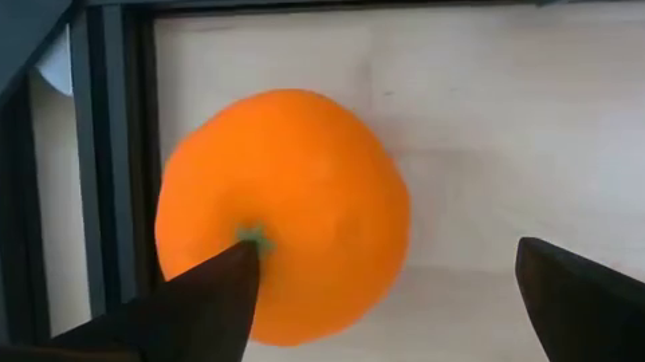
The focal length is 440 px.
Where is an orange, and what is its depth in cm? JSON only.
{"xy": [280, 174], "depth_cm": 11.4}
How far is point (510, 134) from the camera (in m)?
0.157
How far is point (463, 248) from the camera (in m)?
0.163
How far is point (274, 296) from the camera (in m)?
0.119
